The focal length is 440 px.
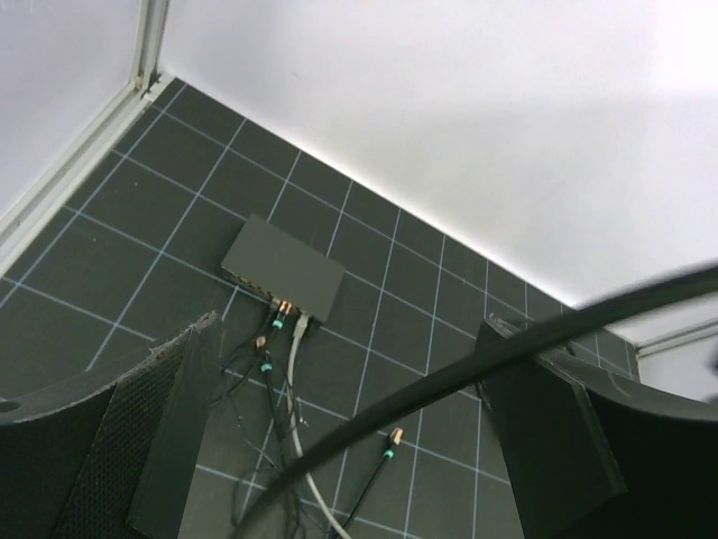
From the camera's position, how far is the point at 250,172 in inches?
26.86

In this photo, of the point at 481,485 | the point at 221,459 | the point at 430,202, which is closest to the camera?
the point at 221,459

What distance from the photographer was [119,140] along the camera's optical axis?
1.946 ft

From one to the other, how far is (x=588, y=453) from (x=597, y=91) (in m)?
0.655

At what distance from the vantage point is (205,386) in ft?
0.435

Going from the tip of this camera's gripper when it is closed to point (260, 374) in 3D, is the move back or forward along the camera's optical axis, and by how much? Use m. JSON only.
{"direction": "forward", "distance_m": 0.396}

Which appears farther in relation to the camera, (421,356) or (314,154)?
(314,154)

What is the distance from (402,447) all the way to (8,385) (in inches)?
17.82

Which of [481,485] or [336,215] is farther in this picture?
[336,215]

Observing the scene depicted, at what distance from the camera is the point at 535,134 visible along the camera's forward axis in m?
0.667

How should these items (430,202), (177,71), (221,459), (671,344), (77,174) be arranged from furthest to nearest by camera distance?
(671,344) → (430,202) → (177,71) → (77,174) → (221,459)

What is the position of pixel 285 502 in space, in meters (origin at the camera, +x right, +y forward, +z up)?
(-0.084, 0.493, -0.260)

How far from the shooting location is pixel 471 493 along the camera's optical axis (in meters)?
0.620

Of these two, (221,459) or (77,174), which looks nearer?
(221,459)

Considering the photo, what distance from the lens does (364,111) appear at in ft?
2.275

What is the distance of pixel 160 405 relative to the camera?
10.2 centimetres

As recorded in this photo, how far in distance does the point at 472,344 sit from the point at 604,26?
0.491m

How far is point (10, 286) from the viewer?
453 millimetres

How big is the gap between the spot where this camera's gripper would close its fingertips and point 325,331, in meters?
0.478

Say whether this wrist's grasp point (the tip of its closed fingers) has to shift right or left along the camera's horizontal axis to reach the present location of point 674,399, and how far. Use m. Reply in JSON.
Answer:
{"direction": "right", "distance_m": 0.060}

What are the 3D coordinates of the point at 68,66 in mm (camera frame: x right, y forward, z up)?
(-335, 501, 236)

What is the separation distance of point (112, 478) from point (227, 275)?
0.506 m

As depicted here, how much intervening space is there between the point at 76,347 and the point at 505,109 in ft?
2.073

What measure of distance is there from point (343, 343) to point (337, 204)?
24.4cm

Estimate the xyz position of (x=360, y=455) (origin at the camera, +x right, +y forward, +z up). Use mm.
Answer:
(1, 563, -235)

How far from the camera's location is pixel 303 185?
725mm

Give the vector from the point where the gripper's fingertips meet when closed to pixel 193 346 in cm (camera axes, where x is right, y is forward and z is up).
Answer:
(-4.3, -2.6, -0.3)
